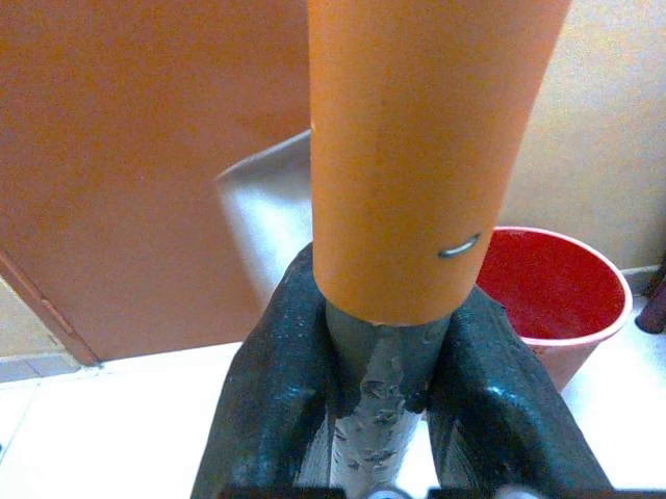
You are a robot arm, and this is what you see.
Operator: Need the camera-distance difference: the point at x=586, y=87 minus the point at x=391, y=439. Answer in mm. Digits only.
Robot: 582
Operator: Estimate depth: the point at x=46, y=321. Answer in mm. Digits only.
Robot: 857
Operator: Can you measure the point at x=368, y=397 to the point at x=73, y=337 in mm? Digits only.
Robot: 1009
